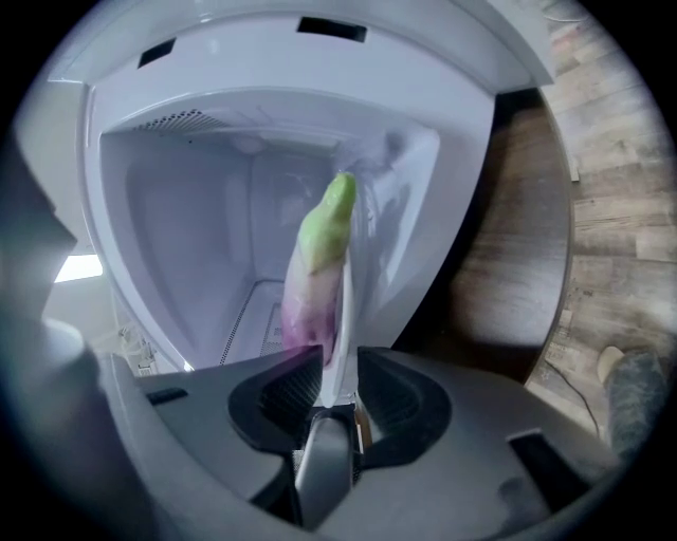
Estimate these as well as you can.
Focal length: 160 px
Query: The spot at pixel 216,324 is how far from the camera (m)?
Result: 0.188 metres.
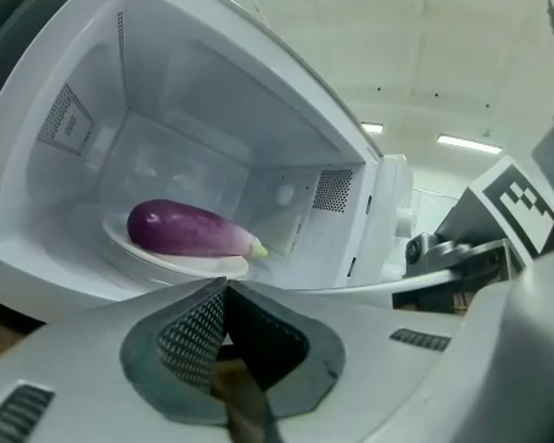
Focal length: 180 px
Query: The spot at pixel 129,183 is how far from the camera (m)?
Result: 0.252 metres.
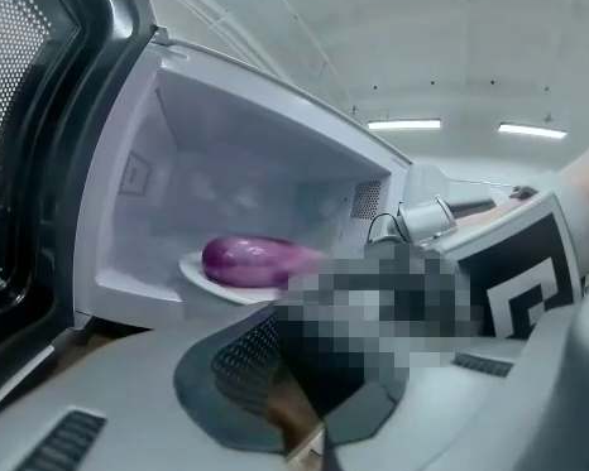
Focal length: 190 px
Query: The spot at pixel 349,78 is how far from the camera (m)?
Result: 2.669 metres.
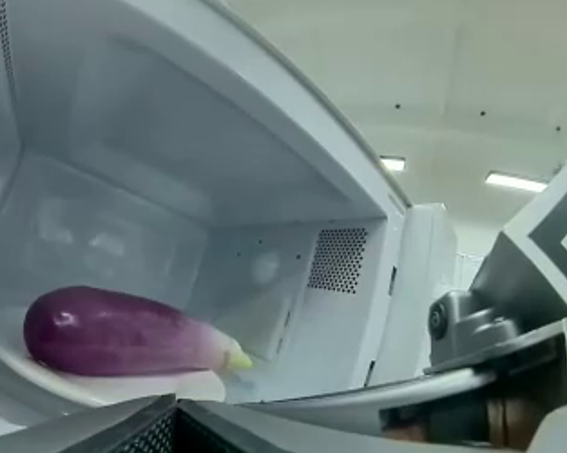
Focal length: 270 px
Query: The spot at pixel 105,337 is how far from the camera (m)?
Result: 0.108 metres.
